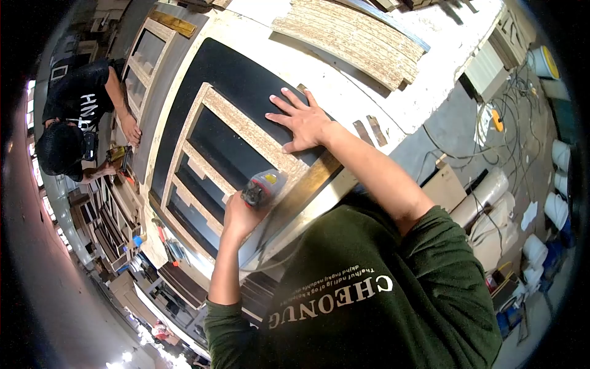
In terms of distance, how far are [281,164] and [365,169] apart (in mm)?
215

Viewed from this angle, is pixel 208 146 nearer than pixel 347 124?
No

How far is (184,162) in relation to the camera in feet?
1.793

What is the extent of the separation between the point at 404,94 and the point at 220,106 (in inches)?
17.33

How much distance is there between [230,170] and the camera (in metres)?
0.502

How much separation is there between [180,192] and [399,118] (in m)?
0.700

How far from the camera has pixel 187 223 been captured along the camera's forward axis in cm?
65.5

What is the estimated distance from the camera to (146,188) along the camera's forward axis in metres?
0.735

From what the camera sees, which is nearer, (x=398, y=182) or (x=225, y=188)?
(x=398, y=182)

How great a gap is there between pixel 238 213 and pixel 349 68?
1.232ft

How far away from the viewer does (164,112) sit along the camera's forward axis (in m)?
0.541

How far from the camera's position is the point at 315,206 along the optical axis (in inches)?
18.79

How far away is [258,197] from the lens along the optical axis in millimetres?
301

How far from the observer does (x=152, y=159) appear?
64.6cm

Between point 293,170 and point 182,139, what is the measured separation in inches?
14.80

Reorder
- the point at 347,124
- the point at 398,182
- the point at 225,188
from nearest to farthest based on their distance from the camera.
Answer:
the point at 398,182 < the point at 347,124 < the point at 225,188

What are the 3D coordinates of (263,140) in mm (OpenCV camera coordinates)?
(-75, -112, 423)

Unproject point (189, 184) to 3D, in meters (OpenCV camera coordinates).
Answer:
(-0.356, -0.014, 0.560)

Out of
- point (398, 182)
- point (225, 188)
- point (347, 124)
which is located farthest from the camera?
point (225, 188)

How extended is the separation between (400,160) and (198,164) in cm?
119.1

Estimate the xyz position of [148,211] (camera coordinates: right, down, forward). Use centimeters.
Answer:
(-80.8, 12.4, 79.7)

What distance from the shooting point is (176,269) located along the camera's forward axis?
83.7 cm

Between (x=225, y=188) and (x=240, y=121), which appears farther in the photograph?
(x=225, y=188)
